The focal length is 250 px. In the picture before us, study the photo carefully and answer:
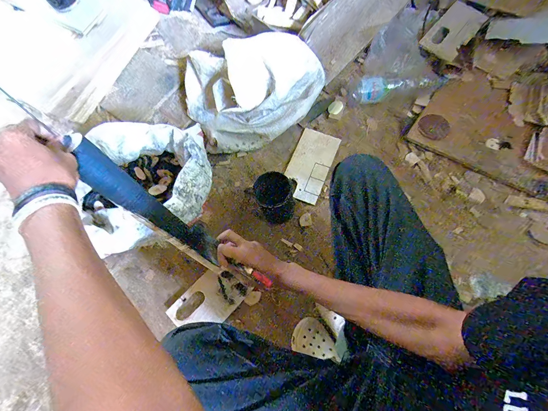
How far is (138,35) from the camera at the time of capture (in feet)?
3.424

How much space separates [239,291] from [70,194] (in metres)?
0.502

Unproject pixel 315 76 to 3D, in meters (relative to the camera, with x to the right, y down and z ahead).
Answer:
(0.131, -0.408, 0.801)

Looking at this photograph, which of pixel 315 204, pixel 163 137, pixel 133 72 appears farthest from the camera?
pixel 133 72

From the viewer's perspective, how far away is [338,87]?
0.913m

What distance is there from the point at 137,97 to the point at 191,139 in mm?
474

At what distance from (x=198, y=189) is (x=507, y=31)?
104.5cm

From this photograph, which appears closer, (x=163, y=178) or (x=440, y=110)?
(x=163, y=178)

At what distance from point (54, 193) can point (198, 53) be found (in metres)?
0.761

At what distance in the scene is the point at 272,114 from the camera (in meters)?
0.815

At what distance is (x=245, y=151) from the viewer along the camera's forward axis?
2.843 ft

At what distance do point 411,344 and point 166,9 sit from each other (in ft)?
4.706

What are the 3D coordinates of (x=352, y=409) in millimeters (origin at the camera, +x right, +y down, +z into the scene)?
(101, 264, 328)

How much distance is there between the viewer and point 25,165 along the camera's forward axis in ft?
0.882

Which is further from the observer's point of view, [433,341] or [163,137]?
[163,137]

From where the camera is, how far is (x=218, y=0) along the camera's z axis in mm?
1092

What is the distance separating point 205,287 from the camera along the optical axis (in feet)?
2.273

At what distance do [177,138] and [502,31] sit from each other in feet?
3.380

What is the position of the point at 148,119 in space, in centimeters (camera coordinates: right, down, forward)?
(-46.5, -31.9, 94.2)

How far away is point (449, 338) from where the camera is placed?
327 millimetres

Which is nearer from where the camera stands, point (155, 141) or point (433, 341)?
point (433, 341)

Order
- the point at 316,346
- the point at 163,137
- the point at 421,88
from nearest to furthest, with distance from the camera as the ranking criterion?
the point at 316,346, the point at 163,137, the point at 421,88

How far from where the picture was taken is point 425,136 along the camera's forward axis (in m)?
0.842
